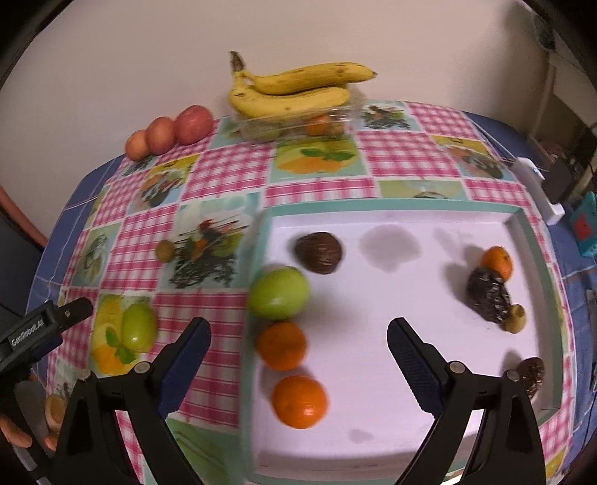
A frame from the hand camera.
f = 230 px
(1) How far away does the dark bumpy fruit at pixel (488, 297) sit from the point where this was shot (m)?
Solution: 0.126 m
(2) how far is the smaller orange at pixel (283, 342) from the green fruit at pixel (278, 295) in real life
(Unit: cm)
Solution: 3.1 cm
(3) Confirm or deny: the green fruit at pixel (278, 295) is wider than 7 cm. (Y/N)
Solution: N
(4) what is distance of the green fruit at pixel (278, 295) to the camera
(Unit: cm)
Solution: 14.7 cm
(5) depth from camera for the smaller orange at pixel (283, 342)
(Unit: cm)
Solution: 13.9 cm
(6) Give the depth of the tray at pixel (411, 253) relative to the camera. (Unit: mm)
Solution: 183 mm
